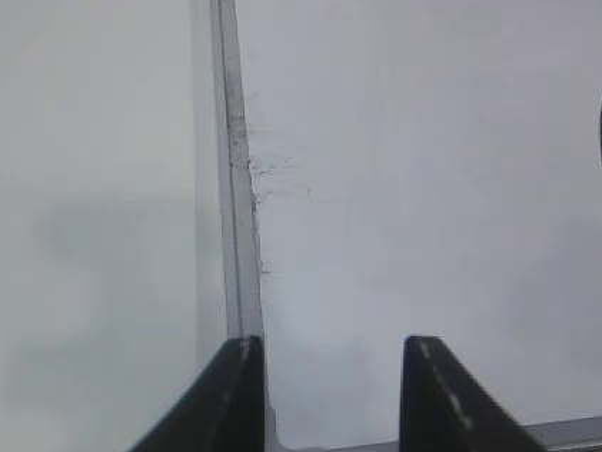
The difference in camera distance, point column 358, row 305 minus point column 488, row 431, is 252mm.
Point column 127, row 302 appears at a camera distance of 349mm.
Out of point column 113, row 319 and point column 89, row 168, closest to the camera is point column 113, row 319.
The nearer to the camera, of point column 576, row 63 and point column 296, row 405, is point column 296, row 405.
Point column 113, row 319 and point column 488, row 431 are 281mm apart.
